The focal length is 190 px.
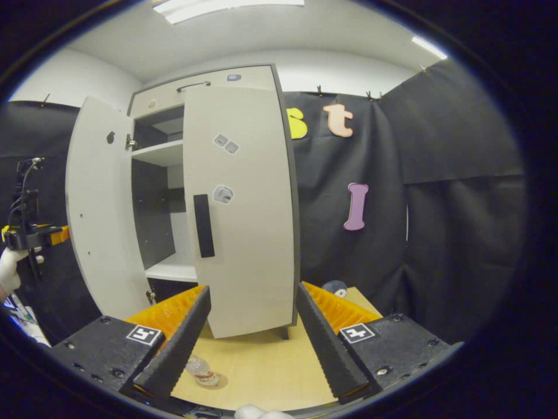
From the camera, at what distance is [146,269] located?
485 millimetres

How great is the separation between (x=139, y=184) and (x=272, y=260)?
0.510m

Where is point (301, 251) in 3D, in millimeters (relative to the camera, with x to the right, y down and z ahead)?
(141, 279, 1074)

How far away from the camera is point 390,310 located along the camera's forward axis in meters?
1.076

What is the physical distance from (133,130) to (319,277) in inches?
49.41

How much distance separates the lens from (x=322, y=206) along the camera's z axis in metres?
1.061

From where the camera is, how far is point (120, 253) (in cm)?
36.2

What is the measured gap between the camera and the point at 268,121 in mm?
436

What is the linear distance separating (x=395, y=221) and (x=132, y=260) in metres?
1.357

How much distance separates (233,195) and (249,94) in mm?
316

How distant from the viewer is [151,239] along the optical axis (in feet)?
1.795

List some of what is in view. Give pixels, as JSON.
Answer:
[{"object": "light wooden table", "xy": [259, 366]}]

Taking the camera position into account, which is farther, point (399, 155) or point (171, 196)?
point (399, 155)

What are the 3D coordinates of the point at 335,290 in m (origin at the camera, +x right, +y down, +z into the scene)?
(0.226, 0.344, 0.631)

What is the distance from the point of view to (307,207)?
1.062 m

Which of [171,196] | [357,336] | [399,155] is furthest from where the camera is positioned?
[399,155]

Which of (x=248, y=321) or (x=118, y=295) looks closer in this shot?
(x=118, y=295)

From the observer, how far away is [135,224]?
46.0 cm
